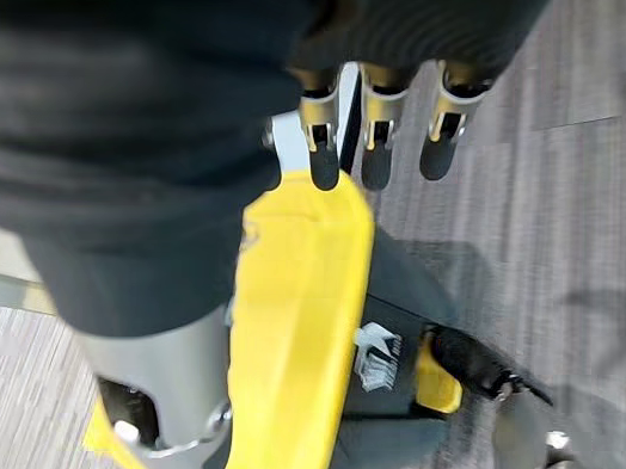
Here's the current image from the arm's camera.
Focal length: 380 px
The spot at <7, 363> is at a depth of 134.0 cm.
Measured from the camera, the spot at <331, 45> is 7.3 cm away.
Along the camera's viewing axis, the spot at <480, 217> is 63.1 cm out.
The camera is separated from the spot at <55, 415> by 106.8 cm.
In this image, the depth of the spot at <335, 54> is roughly 7.6 cm.
